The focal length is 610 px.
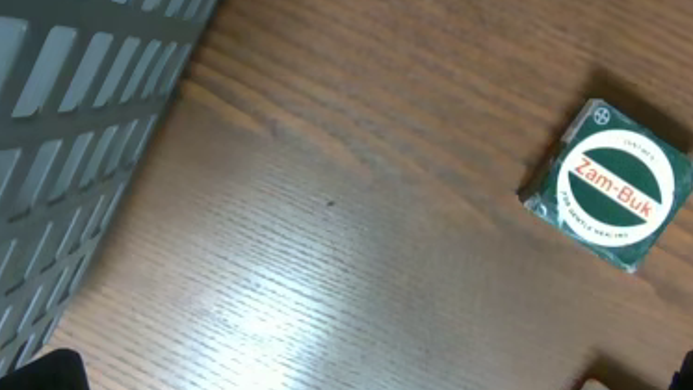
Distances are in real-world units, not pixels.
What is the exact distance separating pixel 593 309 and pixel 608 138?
0.314 ft

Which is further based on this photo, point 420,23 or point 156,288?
point 156,288

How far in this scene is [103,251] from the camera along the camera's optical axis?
1.125 feet

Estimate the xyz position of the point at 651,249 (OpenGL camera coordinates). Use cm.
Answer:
(15.9, -2.9, -30.8)

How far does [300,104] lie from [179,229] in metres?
0.096

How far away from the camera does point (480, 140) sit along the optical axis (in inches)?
12.23

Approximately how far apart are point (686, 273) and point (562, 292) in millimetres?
65

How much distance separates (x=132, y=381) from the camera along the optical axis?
0.352 m

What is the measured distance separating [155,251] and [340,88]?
13.7cm

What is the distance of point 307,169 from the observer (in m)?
0.323

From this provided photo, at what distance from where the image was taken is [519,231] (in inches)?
12.40

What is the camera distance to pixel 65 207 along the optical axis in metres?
0.245

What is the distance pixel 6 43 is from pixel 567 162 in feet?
0.758

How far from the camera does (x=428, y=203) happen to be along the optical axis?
318mm

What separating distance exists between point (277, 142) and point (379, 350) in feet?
0.414

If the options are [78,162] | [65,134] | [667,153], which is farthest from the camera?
[667,153]

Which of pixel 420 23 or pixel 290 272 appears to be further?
pixel 290 272

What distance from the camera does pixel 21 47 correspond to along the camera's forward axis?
0.502 ft

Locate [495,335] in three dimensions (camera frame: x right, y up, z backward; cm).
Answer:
(8.0, -7.6, -32.5)

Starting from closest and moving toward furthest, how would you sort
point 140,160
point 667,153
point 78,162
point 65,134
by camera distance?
point 65,134
point 78,162
point 667,153
point 140,160

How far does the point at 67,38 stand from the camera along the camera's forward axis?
0.571ft

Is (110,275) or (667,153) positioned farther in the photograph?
(110,275)

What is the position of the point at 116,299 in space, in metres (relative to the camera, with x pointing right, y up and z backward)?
(-0.129, -0.059, -0.346)
